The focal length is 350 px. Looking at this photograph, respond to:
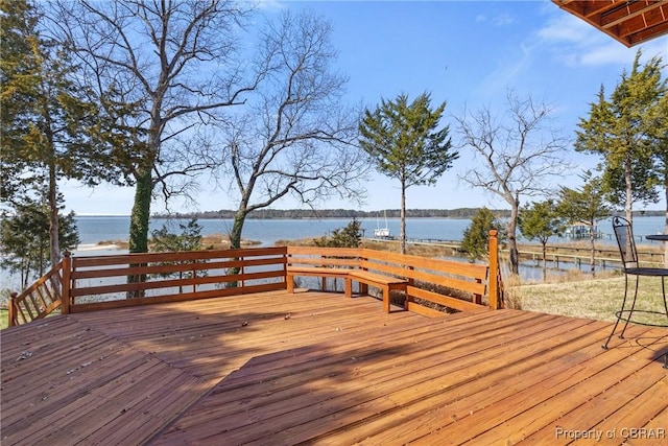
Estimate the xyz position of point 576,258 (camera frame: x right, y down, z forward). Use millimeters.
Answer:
(16560, 2422, 23609)

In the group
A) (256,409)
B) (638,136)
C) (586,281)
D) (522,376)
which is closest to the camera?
(256,409)

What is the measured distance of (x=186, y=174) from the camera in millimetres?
12055

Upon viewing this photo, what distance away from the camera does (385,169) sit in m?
17.8

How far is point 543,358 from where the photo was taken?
2.57 metres

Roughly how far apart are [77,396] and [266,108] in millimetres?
11492

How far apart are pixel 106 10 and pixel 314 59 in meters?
6.32

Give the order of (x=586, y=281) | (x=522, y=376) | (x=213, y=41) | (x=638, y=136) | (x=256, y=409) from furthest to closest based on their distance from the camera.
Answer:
(x=638, y=136) → (x=213, y=41) → (x=586, y=281) → (x=522, y=376) → (x=256, y=409)

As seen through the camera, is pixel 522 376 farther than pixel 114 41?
No

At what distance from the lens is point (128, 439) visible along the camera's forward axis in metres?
2.10

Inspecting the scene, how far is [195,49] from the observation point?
36.1 ft

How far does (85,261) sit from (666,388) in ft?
22.1

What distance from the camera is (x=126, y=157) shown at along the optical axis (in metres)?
8.70

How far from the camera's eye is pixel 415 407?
188 cm

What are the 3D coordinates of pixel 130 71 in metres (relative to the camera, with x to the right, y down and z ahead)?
(-6.12, -4.56, 10.42)

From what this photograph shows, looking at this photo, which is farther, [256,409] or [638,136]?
[638,136]

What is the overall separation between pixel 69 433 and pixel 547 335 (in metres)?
3.73

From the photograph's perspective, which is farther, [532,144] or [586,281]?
[532,144]

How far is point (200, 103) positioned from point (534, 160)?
13.9 metres

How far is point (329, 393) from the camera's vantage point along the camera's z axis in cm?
206

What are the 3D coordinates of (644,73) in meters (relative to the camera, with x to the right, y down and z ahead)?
(11.74, -5.64, 13.08)

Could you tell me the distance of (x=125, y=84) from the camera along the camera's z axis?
1020 centimetres

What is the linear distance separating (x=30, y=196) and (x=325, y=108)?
1021 cm
